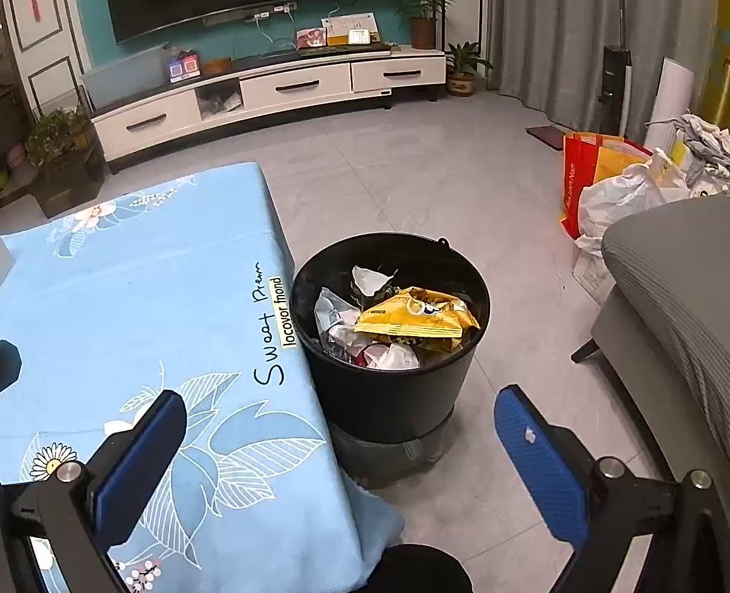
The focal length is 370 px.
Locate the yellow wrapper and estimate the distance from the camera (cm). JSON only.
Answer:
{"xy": [416, 318], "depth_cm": 37.8}

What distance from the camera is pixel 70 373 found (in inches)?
13.42

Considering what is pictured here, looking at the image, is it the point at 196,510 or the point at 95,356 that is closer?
the point at 196,510

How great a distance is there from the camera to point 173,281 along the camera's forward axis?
0.443 meters

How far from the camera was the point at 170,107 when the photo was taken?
1.541m

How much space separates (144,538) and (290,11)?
7.560ft

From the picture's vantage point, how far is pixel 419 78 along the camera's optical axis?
6.253 ft

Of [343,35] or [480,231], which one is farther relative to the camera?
[343,35]

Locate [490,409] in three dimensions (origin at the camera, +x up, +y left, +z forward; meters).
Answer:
(-0.243, -0.273, 0.746)

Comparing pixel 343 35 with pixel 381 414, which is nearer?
pixel 381 414

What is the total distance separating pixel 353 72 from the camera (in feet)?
5.780

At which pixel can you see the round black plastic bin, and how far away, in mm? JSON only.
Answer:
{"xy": [391, 376], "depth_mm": 333}

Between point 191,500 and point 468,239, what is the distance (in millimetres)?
1062

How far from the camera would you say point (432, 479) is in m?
0.649

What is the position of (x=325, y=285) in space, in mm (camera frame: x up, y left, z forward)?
(15, 50, 472)

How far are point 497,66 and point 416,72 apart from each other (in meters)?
0.777

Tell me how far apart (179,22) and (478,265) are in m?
1.945

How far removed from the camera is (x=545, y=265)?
1.048 meters

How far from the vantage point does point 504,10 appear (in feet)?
5.984
